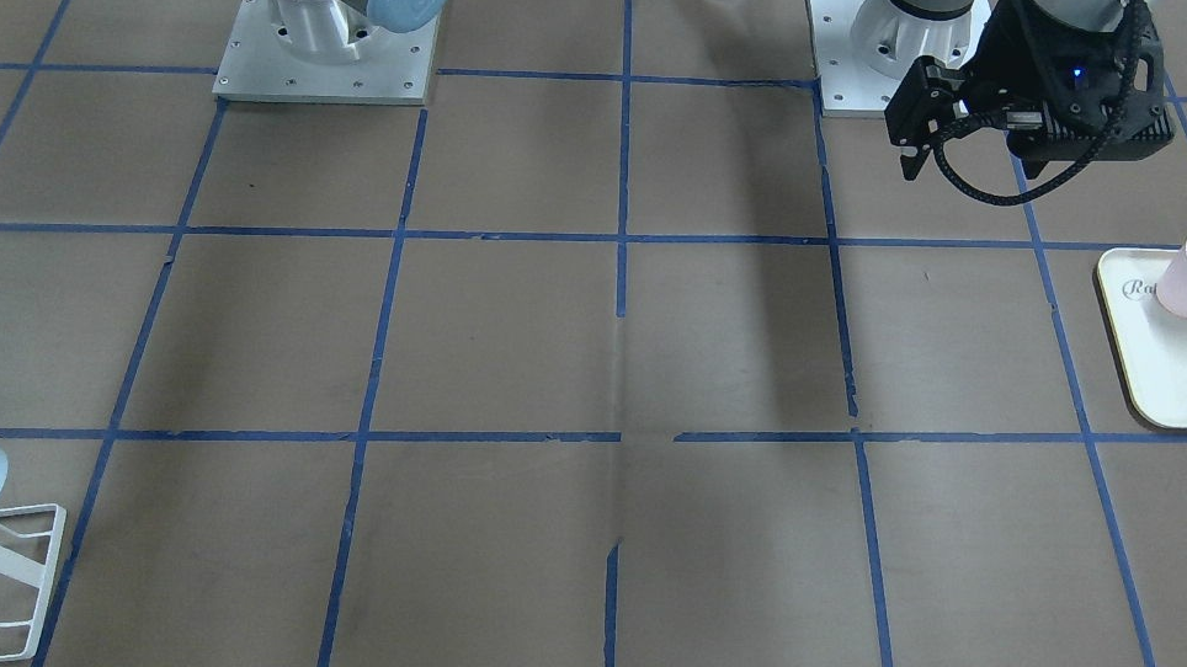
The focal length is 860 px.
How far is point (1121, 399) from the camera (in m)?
0.899
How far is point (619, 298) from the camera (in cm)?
93.4
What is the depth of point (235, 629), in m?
0.748
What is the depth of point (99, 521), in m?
0.791
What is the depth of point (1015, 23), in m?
0.481
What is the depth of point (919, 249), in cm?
98.3
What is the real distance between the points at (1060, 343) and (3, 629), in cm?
104.0
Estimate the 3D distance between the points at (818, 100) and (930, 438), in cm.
45.6
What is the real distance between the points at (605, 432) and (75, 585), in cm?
48.5
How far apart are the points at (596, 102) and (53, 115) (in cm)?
64.9
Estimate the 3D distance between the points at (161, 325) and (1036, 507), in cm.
90.6
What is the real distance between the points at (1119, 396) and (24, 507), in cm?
106.9
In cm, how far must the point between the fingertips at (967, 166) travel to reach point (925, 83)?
11.9
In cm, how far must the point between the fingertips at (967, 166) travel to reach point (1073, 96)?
17.9
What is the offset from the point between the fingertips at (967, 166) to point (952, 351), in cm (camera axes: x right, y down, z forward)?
7.9, 15.0, 29.0
